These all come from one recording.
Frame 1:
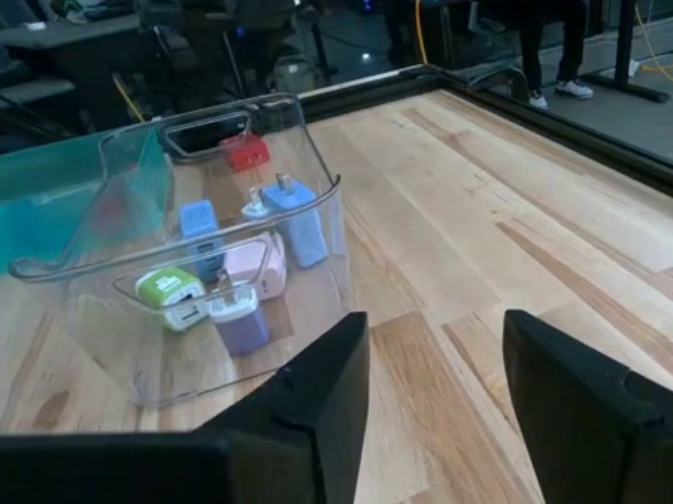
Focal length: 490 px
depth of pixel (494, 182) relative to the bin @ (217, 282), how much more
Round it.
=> It's 7 inches farther away.
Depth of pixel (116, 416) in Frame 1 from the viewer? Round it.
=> Roughly 12 inches.
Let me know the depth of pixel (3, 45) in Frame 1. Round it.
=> That's 52 inches.
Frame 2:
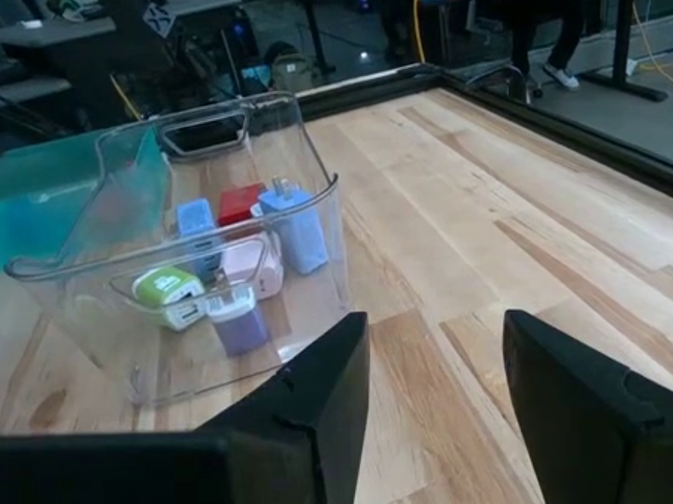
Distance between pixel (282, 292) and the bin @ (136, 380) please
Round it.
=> Close to 4 inches.
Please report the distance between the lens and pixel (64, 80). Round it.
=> 45 inches.
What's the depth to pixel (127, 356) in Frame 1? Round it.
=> I'd say 11 inches.
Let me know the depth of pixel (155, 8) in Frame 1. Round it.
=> Pixel (155, 8) in Frame 1 sits about 18 inches away.
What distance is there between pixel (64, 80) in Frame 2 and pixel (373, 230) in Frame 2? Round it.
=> That's roughly 40 inches.
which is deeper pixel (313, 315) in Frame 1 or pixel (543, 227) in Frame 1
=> Farther: pixel (543, 227) in Frame 1
